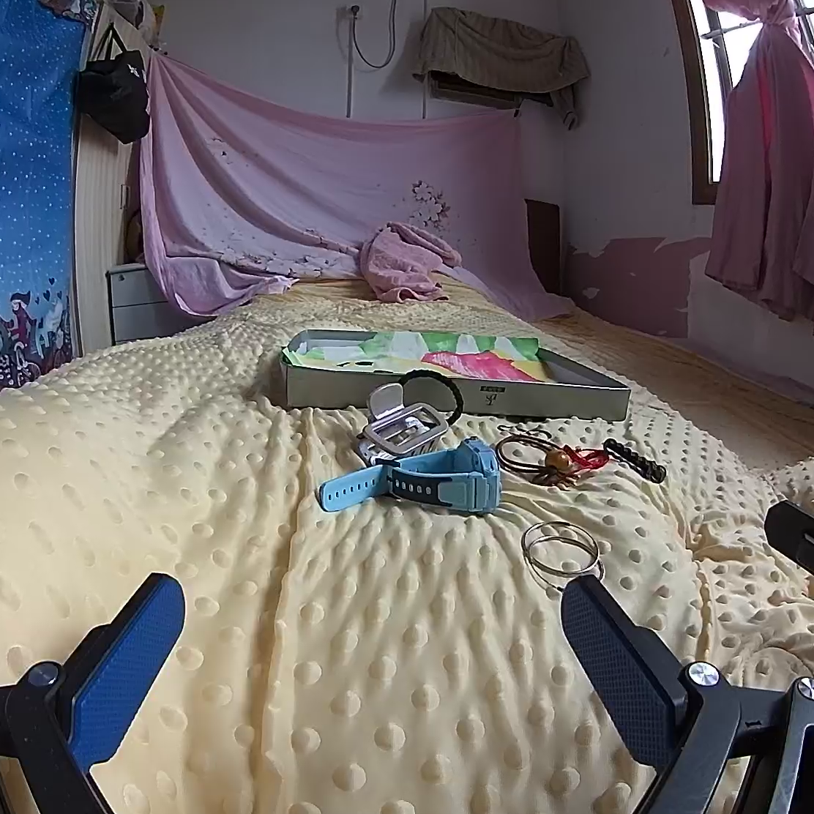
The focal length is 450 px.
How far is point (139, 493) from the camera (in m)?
0.202
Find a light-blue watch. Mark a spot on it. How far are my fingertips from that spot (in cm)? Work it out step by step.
Where the fingertips would meet: at (373, 567), depth: about 13.1 cm
Light-blue watch: at (463, 480), depth: about 25.9 cm
Forward = object depth - fingertip depth = 25.9 - 13.1 = 12.8 cm
Right of the fingertips: about 5.2 cm
Down from the fingertips: about -1.7 cm
Straight-line distance = sqrt(forward^2 + right^2 + down^2) = sqrt(12.8^2 + 5.2^2 + (-1.7)^2) = 13.9 cm
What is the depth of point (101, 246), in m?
1.256
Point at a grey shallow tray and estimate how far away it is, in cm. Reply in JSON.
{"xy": [585, 394], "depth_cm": 40.1}
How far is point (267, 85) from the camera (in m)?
1.463
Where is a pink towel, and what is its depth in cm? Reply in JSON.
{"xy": [399, 262], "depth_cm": 139.8}
